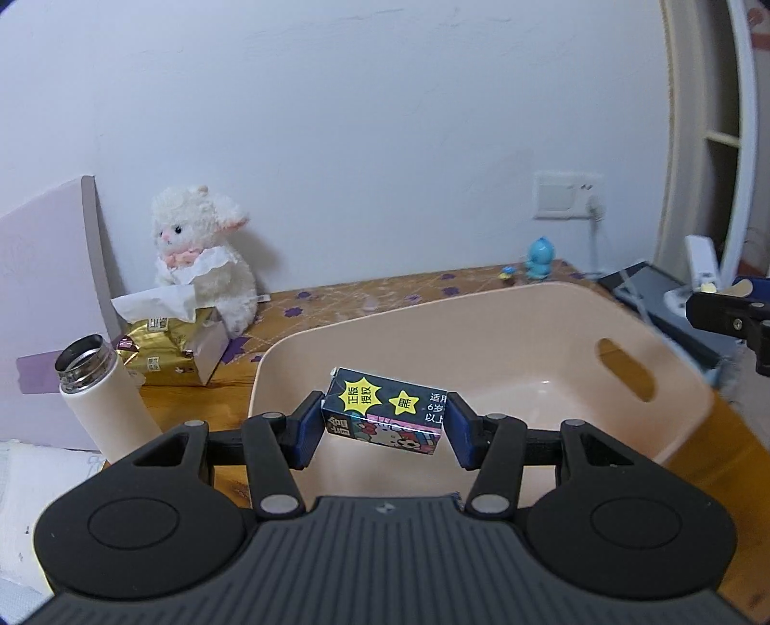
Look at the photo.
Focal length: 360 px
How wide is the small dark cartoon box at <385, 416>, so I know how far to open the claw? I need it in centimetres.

2.8 cm.

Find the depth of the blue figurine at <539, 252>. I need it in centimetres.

55.8 cm.

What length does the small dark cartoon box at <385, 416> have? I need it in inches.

1.8 in.

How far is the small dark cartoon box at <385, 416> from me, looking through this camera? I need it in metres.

0.134 m.

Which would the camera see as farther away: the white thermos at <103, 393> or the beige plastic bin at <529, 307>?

The beige plastic bin.

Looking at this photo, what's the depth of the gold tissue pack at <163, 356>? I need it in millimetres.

378 mm.

